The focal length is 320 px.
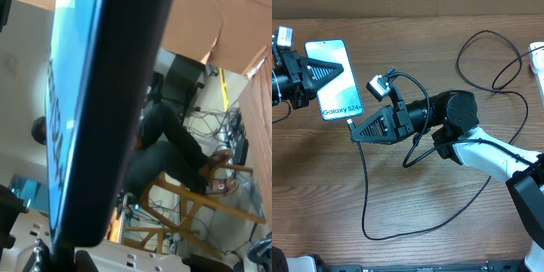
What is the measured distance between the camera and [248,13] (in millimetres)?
782

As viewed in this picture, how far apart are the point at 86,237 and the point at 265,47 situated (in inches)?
33.69

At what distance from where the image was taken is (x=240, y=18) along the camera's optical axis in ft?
2.607

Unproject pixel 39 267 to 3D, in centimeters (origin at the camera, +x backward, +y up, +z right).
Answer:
(-7.1, -3.2, -2.3)

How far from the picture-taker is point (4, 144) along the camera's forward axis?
468.6 cm

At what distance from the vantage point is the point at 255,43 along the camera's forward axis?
2.711 ft

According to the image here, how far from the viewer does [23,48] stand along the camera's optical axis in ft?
13.745

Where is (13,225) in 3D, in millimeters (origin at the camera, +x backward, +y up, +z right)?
(-319, -98, -133)

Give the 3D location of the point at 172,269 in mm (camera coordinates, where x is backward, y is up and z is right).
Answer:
(-351, -146, 39)

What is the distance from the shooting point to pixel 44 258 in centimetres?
7.8

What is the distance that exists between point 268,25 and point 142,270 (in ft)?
2.184

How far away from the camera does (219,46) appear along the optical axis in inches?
33.66

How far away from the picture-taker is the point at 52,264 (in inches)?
3.05

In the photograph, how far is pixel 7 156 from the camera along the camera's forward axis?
4719 millimetres

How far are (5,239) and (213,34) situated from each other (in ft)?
2.347

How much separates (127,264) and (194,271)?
0.080 meters
